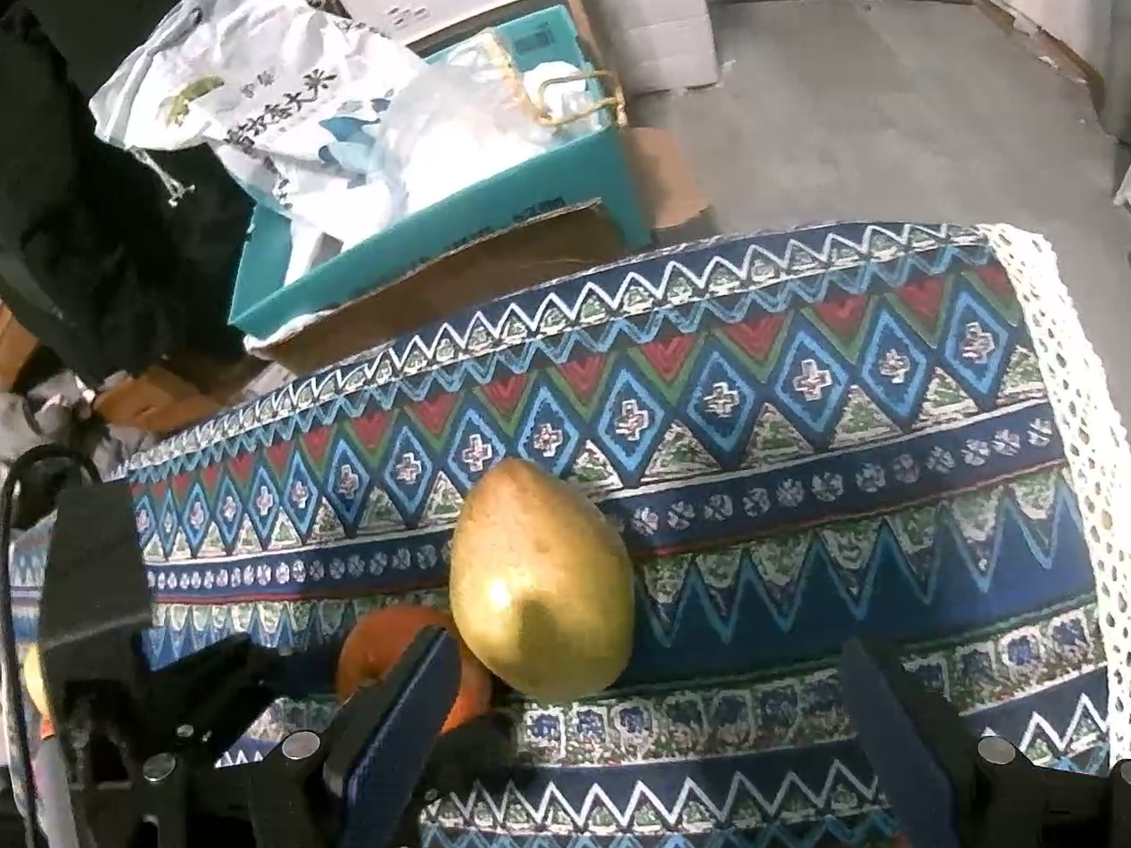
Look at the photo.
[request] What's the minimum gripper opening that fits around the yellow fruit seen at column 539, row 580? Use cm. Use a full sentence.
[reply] For the yellow fruit seen at column 539, row 580, the width is 5.9 cm.
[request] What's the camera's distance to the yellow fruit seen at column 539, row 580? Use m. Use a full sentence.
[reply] The yellow fruit seen at column 539, row 580 is at a depth of 0.156 m.
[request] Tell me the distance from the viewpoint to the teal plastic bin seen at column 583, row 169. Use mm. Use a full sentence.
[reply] The teal plastic bin seen at column 583, row 169 is at a depth of 330 mm.
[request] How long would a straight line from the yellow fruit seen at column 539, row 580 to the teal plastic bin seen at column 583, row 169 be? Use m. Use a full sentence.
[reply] A straight line from the yellow fruit seen at column 539, row 580 to the teal plastic bin seen at column 583, row 169 would be 0.301 m long.
